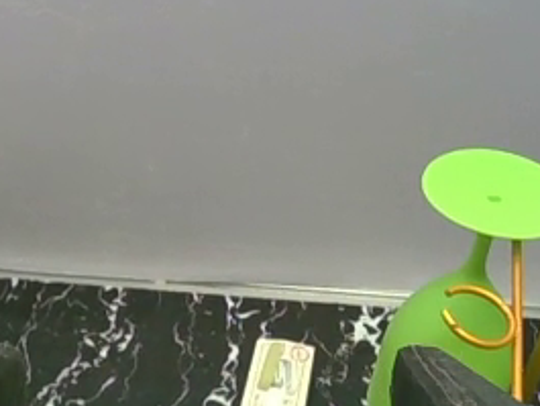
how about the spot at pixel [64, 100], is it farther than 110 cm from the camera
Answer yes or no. no
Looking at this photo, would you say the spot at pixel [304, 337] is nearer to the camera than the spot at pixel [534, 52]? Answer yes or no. no
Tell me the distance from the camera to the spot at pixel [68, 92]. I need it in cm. 72.6 cm
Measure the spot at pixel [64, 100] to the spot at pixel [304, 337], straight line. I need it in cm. 31.5 cm
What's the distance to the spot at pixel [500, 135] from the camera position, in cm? 71.1 cm
